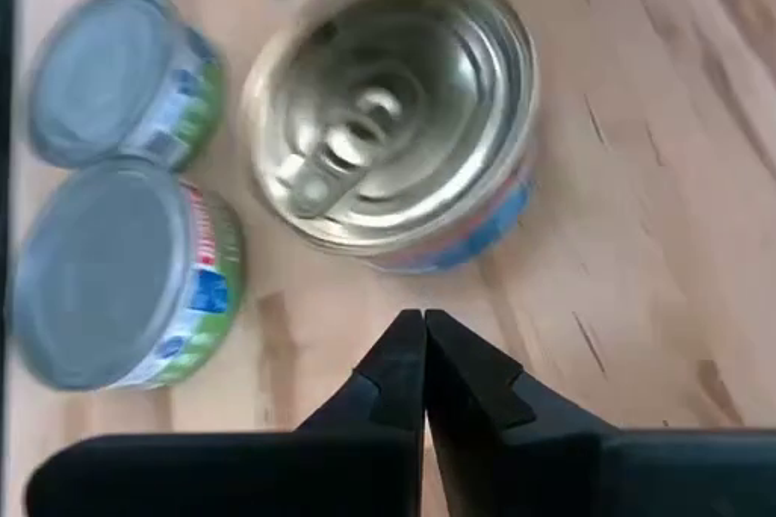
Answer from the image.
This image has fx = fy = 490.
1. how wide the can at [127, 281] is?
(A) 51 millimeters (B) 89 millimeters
B
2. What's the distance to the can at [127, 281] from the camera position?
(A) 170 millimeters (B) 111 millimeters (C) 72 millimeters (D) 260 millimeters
A
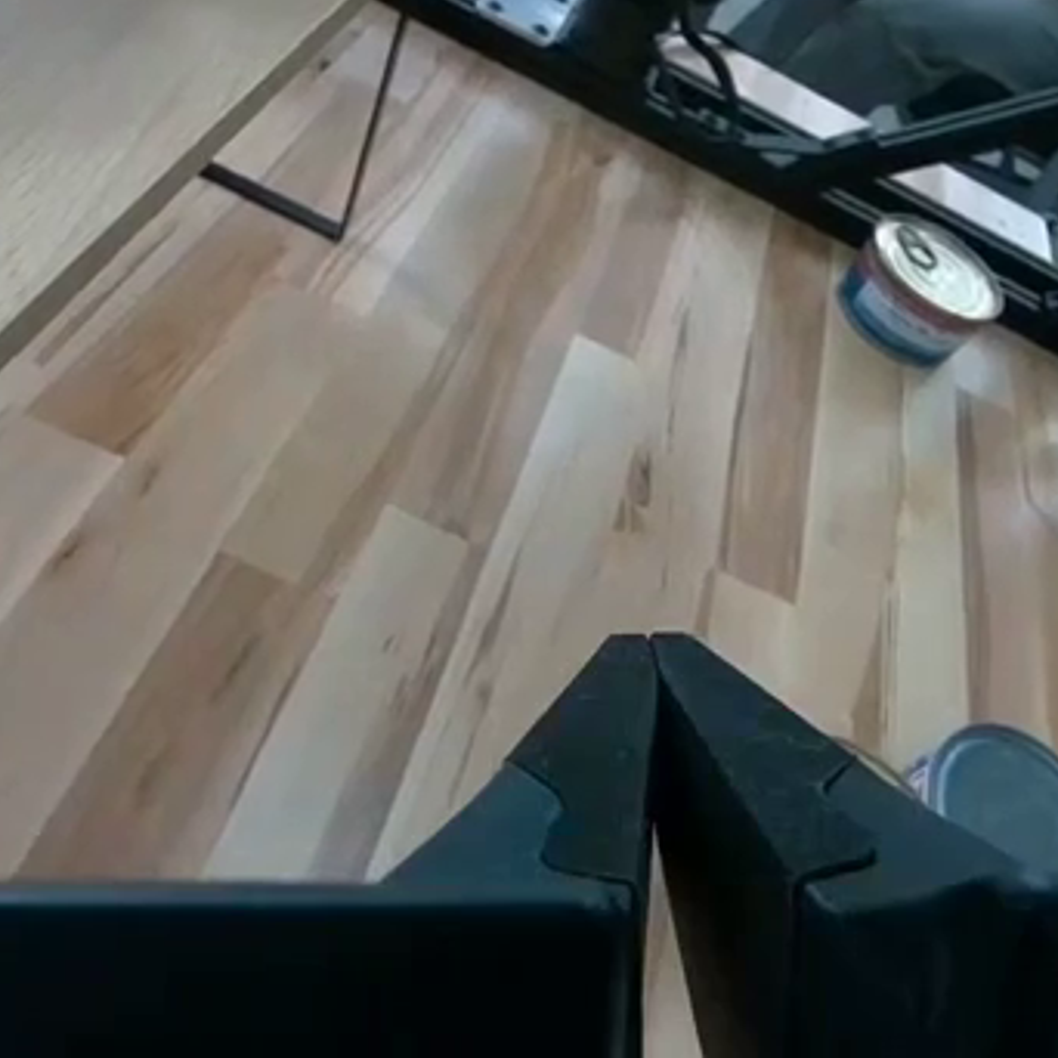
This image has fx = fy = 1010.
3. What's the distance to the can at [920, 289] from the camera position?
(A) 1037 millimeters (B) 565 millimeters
B
